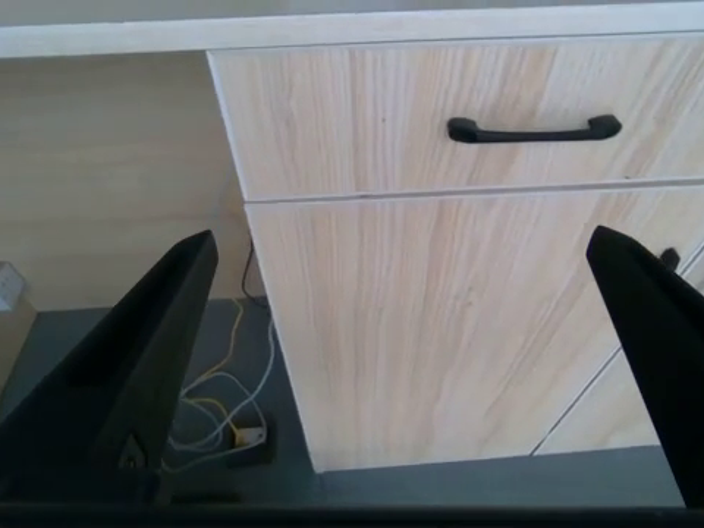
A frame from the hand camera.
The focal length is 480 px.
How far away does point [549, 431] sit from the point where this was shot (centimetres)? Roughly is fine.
Approx. 93 cm.
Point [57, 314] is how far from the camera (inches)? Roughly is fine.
Approx. 52 in.
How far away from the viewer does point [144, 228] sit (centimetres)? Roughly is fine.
Approx. 111 cm.
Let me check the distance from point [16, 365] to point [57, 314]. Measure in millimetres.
Approx. 153 mm.
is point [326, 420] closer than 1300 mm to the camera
Yes.
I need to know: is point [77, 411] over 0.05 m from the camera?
Yes.
